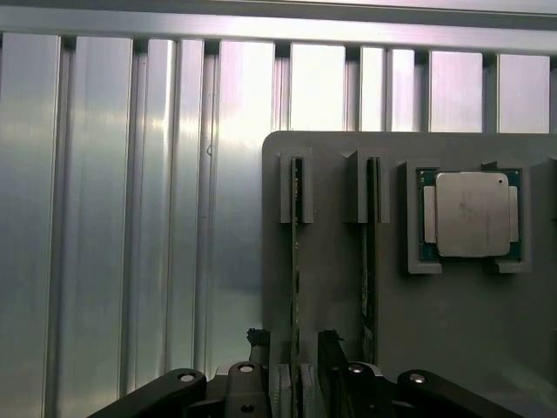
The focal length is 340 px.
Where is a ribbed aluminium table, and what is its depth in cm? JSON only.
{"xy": [130, 217], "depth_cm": 18.8}
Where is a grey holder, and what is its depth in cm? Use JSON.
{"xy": [330, 288], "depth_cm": 18.1}
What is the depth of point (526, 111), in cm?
19.5
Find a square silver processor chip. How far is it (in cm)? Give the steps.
Pixel: (470, 213)
Opposite edges: (471, 171), (474, 256)
Apparent span = √((474 − 471)² + (256 − 171)²) = 85 px
Physical span ≈ 4.3 cm
Distance from the camera = focal length × physical span ÷ apparent span = 340 × 4.3 ÷ 85 = 17.2 cm
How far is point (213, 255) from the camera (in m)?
0.187
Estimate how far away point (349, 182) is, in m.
0.178
